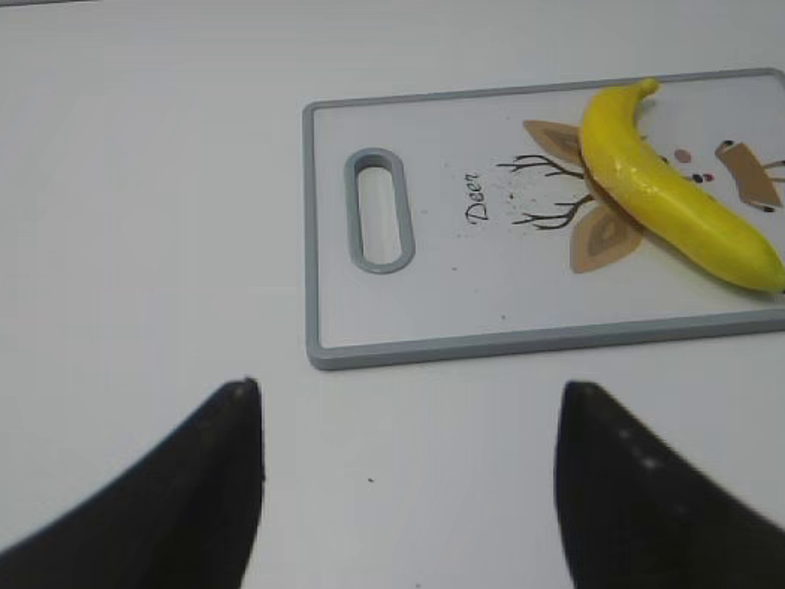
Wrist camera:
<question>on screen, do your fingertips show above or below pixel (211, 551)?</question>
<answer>above</answer>
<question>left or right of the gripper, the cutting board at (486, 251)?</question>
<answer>right</answer>
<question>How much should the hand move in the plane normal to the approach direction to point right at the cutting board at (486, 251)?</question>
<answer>right: 2.0 inches, down: 3.6 inches</answer>
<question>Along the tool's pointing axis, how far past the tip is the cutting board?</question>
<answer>12.6 inches</answer>
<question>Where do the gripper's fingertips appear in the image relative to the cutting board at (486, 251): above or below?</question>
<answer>below</answer>
